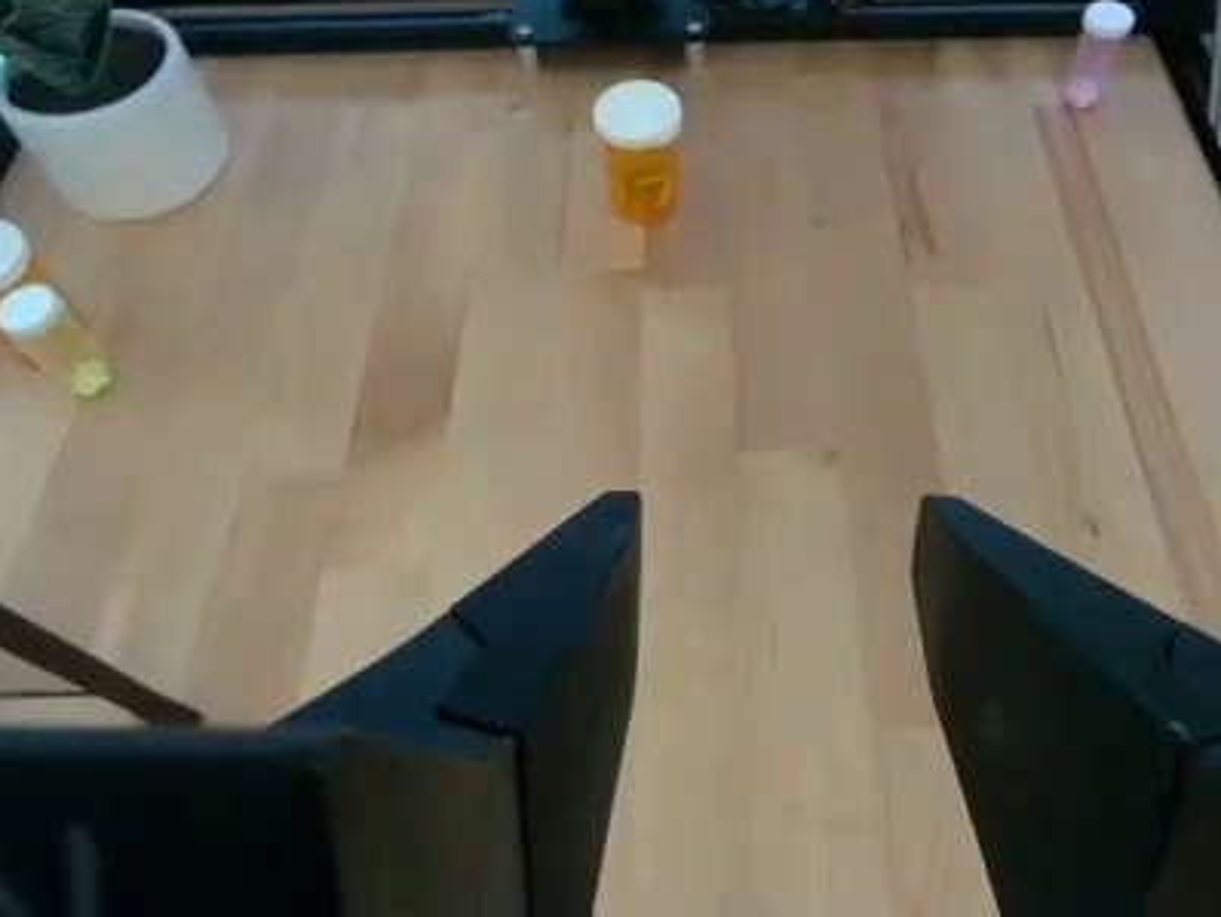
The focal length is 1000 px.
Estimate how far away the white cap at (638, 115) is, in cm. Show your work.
Actual size ≈ 4.4 cm
Edges: (593, 115), (679, 115)
Size in pixels = 679 - 593 = 86 px
Distance from the camera = focal length * actual size / size in pixels = 1000 * 4.4 / 86 = 51.2 cm
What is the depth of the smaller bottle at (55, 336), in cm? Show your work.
Actual size ≈ 6.4 cm
Edges: (9, 294), (109, 386)
Size in pixels = sqrt((109 - 9)^2 + (386 - 294)^2) = 136 px
Distance from the camera = focal length * actual size / size in pixels = 1000 * 6.4 / 136 = 47.1 cm
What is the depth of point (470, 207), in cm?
56.7
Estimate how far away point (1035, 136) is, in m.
0.59
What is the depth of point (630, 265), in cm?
54.1
